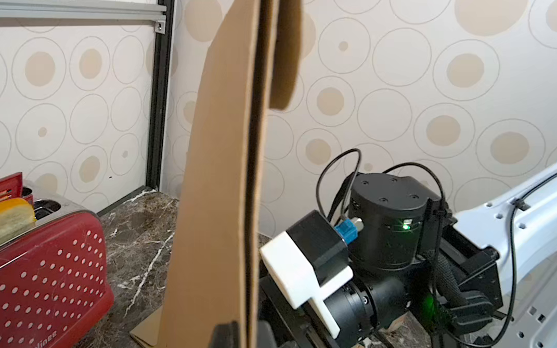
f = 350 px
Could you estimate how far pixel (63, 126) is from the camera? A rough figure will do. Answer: approx. 65 centimetres
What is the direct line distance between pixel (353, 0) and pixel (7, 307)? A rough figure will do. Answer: approx. 72 centimetres
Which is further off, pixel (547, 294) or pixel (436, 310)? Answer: pixel (547, 294)
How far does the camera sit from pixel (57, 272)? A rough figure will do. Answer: approx. 43 centimetres
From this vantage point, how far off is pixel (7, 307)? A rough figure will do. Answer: approx. 37 centimetres
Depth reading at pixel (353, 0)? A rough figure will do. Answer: approx. 69 centimetres
